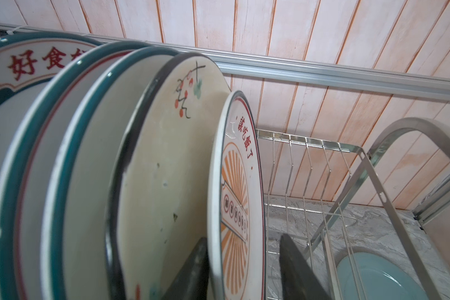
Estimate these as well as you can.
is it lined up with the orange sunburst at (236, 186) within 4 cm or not yes
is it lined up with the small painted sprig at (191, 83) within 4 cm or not no
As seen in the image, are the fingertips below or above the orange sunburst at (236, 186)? below
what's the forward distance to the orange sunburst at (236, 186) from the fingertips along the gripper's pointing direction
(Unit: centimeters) about 6.1 cm
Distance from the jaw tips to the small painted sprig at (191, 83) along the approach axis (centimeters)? about 5.9 cm
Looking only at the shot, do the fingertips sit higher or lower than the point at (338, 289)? higher
